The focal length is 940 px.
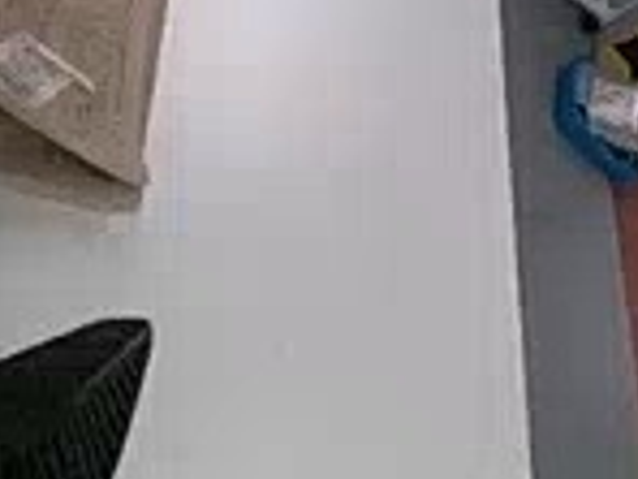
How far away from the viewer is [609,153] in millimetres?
2223

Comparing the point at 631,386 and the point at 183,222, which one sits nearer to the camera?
the point at 183,222

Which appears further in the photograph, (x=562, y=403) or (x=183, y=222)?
(x=562, y=403)

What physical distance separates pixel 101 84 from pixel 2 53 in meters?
0.039

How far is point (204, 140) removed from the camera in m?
0.390

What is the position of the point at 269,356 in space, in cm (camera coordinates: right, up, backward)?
(-1.7, -4.4, -38.1)

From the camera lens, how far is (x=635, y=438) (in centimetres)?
212.5

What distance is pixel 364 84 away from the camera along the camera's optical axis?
467 mm

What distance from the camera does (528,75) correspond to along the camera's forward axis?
2.205 m

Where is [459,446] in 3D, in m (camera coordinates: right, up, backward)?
(0.066, -0.094, -0.438)

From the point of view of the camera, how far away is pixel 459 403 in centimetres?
44.6

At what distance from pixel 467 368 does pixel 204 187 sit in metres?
0.161

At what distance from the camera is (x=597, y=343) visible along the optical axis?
83.62 inches

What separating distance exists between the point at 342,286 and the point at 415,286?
47 mm

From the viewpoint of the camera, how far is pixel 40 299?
328mm

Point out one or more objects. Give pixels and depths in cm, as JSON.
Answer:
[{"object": "small white label", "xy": [28, 66], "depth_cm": 32.9}]

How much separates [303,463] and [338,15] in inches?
8.57
